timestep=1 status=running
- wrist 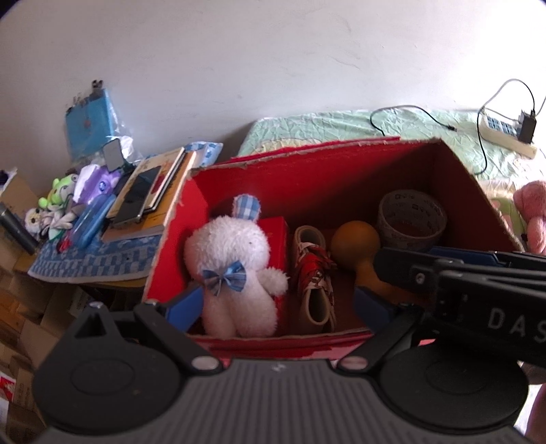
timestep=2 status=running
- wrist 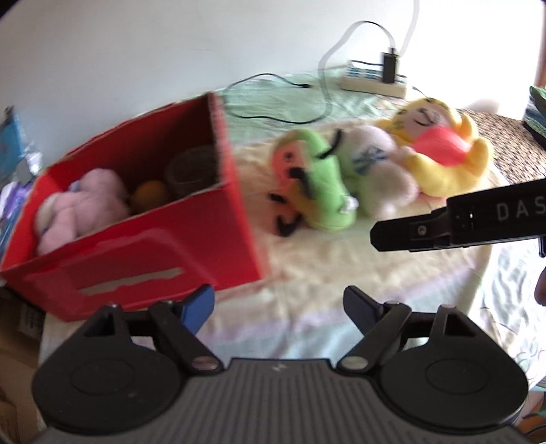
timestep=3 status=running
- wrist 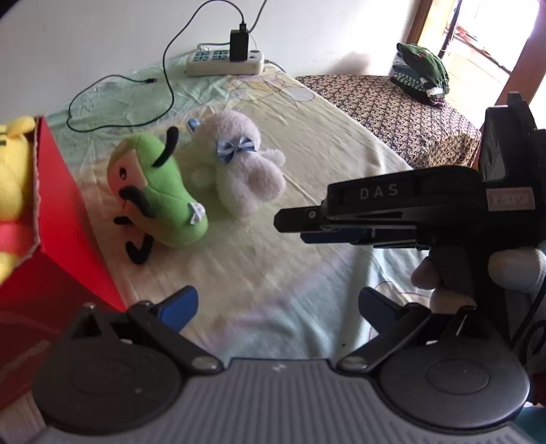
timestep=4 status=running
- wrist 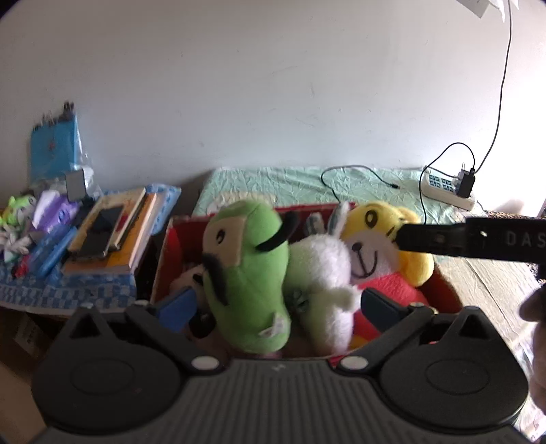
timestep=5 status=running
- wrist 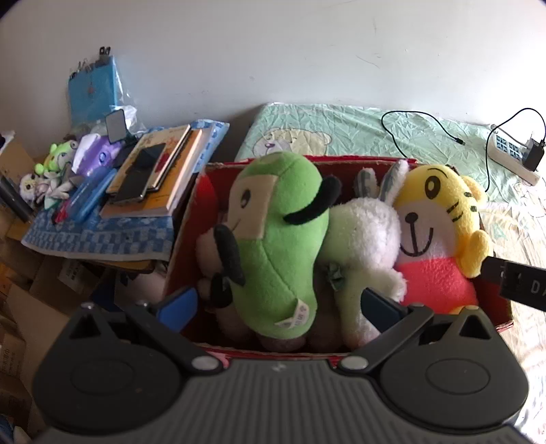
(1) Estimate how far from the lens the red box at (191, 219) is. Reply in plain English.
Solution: Looking through the camera, the red box at (191, 219) is about 22.8 centimeters away.
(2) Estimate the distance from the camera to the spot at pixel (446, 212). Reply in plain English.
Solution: The camera's distance to the spot at pixel (446, 212) comes out to 17.4 centimeters.
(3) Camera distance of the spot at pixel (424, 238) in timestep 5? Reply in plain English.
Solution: The spot at pixel (424, 238) in timestep 5 has a depth from the camera of 18.8 centimeters.
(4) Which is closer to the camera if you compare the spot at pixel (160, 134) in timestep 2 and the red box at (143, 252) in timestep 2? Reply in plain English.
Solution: From the camera's viewpoint, the closer of the spot at pixel (160, 134) in timestep 2 and the red box at (143, 252) in timestep 2 is the red box at (143, 252) in timestep 2.
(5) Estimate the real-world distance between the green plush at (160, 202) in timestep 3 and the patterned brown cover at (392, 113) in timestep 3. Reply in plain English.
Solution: Measured point to point, the green plush at (160, 202) in timestep 3 and the patterned brown cover at (392, 113) in timestep 3 are 78.1 centimeters apart.
